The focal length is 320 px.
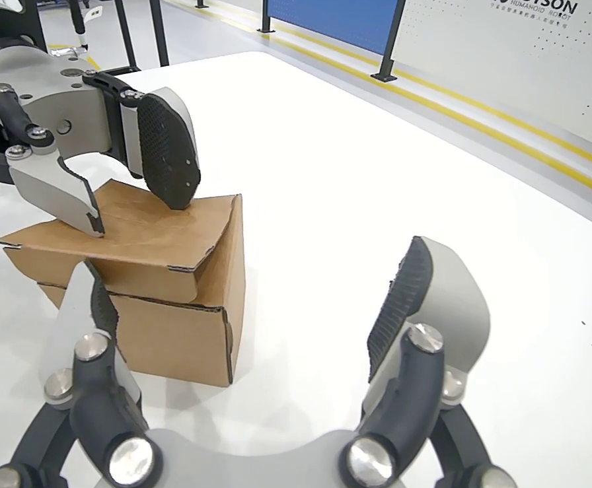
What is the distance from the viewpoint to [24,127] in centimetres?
13.2

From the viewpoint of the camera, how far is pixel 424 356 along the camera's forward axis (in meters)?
0.074

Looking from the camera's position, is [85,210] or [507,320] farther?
[507,320]

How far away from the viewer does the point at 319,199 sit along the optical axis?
0.309m

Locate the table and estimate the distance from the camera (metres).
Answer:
[381, 160], 0.364 metres

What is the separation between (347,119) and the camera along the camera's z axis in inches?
16.92

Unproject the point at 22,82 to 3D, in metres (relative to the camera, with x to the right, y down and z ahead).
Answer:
(-0.143, -0.084, 0.148)

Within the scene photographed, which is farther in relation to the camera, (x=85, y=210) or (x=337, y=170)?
(x=337, y=170)

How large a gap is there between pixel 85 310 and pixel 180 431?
0.113 m

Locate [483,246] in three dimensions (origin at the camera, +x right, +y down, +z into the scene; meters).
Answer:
(0.153, 0.005, 0.280)

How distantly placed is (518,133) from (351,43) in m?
1.306

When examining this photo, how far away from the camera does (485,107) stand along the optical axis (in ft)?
6.628

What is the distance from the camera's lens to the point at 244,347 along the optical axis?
202 millimetres

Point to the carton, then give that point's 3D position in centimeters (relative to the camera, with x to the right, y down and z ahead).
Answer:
(162, 324), at (-6.3, 3.9, 14.6)

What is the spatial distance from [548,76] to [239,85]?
6.151 ft

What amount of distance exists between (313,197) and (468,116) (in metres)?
2.039

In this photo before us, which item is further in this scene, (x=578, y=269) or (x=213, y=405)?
(x=578, y=269)

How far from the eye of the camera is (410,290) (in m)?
0.089

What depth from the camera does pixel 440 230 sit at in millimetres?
290
